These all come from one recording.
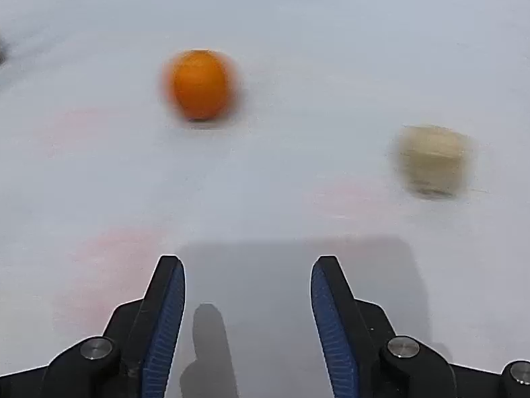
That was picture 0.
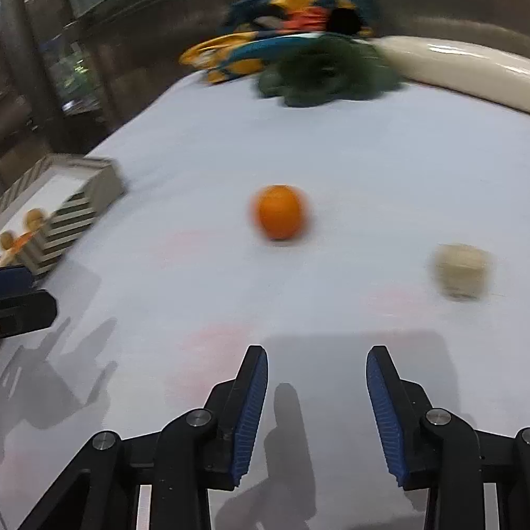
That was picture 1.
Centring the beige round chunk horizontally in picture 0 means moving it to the left.
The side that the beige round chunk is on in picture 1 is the right.
